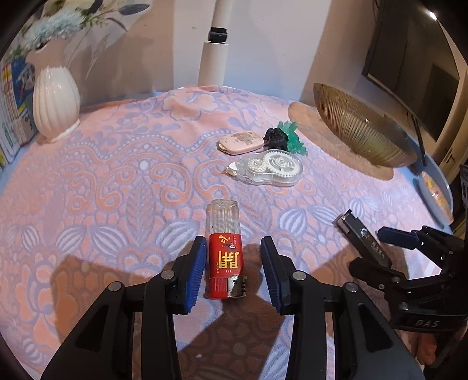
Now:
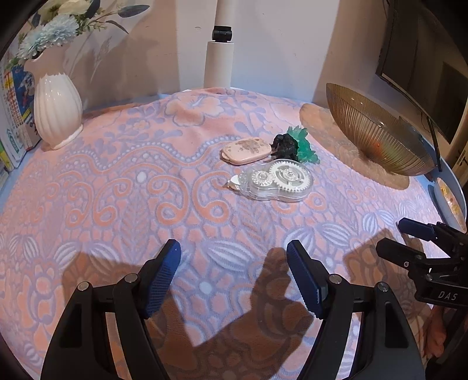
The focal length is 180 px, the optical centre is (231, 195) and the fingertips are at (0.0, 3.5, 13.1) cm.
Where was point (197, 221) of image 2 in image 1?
[200, 202]
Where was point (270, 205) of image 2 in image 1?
[265, 189]
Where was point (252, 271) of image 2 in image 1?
[253, 245]
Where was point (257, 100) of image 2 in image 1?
[249, 98]
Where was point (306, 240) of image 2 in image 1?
[299, 219]
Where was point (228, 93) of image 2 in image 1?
[221, 91]
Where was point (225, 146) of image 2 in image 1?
[222, 138]
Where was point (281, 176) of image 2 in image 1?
[274, 164]
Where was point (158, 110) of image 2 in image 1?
[155, 106]
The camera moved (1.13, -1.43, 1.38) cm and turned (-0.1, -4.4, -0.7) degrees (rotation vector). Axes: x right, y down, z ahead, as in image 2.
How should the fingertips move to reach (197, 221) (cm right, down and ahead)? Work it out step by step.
Match in image 1: (200, 202)
Lens distortion: small
With the camera's turn undone = (200, 202) rotated by (0.1, 4.4, 0.7) degrees = (214, 201)
Disparity in y = 201 - 221 = -20 px
Pixels from centre = 201 - 195 = 6 px
Depth = (focal length * move down - pixels from centre * move ahead) / disparity = (180 * (-1.43) - 6 * 1.38) / (-20) = (-257.4 - 8.28) / (-20) = -265.68 / (-20) = 13.3 cm
Right of the camera = (x - centre x) * depth / focal length = (197 - 231) * 13.3 / 180 = -2.5 cm
Down from the camera = (y - centre y) * depth / focal length = (221 - 195) * 13.3 / 180 = 1.9 cm
Offset = (right, down, depth) - fingertips = (-2.5, 1.9, 13.3) - (0.0, 3.5, 13.1) = (-2.5, -1.6, 0.2) cm
Between the fingers? maybe
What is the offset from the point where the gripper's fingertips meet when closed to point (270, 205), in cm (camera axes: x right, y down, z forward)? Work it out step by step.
Match in image 1: (265, 189)
Lens distortion: small
With the camera's turn undone = (265, 189) rotated by (0.1, 4.4, 0.7) degrees = (280, 189)
Disparity in y = 189 - 205 = -16 px
Pixels from centre = 189 - 195 = -6 px
Depth = (focal length * move down - pixels from centre * move ahead) / disparity = (180 * (-1.43) - (-6) * 1.38) / (-16) = (-257.4 - (-8.28)) / (-16) = -249.12 / (-16) = 15.6 cm
Right of the camera = (x - centre x) * depth / focal length = (270 - 231) * 15.6 / 180 = 3.4 cm
Down from the camera = (y - centre y) * depth / focal length = (205 - 195) * 15.6 / 180 = 0.9 cm
Offset = (right, down, depth) - fingertips = (3.4, 0.9, 15.6) - (0.0, 3.5, 13.1) = (3.4, -2.6, 2.5) cm
Between the fingers? no
